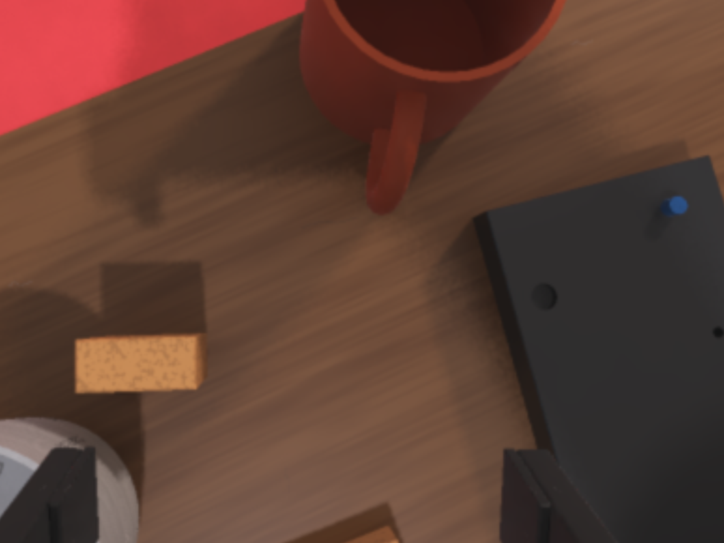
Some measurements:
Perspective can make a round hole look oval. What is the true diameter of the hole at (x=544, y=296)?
1.0 cm.
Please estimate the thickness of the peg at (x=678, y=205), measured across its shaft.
0.7 cm.
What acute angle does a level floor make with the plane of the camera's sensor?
9°.
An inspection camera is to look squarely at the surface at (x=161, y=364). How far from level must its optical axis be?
90°.
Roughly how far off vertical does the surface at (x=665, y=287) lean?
90°.
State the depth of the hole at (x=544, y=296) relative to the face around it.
0.4 cm.
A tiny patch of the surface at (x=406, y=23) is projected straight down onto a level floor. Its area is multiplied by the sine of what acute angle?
90°.
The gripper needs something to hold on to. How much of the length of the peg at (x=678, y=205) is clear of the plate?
0.7 cm.
